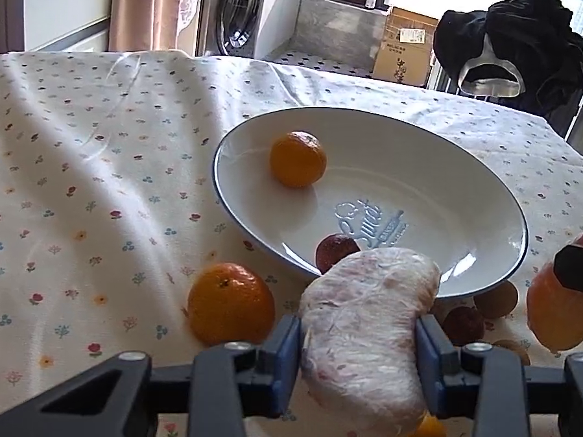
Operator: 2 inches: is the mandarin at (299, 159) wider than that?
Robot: No
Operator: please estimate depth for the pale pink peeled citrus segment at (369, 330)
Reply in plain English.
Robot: The range from the camera to the pale pink peeled citrus segment at (369, 330) is 5.2 inches.
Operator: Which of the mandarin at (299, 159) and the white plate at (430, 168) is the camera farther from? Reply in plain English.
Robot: Between the white plate at (430, 168) and the mandarin at (299, 159), the one that lies farther from the camera is the white plate.
